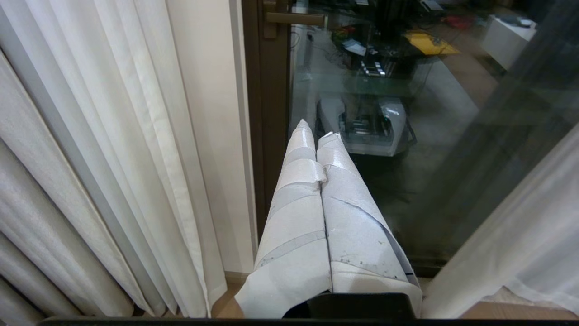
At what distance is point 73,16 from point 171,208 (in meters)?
0.446

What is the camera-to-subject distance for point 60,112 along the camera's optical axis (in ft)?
1.678

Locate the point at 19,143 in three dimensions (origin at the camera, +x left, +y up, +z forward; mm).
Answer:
(494, 49, 525)

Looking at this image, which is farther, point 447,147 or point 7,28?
point 447,147

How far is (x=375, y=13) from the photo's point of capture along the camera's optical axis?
0.612 metres

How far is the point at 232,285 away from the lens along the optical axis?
3.946ft

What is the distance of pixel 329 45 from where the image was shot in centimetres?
66.4

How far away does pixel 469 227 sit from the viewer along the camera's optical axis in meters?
1.084

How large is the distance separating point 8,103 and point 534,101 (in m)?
1.110

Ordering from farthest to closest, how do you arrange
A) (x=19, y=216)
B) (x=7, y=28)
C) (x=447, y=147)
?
(x=447, y=147) → (x=19, y=216) → (x=7, y=28)

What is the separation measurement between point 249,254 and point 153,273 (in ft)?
1.102

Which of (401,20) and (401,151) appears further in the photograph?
(401,151)

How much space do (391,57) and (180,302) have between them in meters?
0.968

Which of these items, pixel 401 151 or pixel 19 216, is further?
pixel 401 151

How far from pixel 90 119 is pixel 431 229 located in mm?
1117

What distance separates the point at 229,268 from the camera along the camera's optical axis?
115.1cm

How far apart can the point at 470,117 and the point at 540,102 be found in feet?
0.526

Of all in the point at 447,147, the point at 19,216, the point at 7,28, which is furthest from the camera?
the point at 447,147

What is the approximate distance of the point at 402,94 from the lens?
0.740 m

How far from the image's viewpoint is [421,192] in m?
0.976

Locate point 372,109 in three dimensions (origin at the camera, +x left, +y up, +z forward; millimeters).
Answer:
(-218, 161, 771)

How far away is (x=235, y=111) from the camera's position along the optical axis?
67.6 cm

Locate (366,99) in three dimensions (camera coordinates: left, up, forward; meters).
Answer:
(-0.195, 0.182, 0.751)
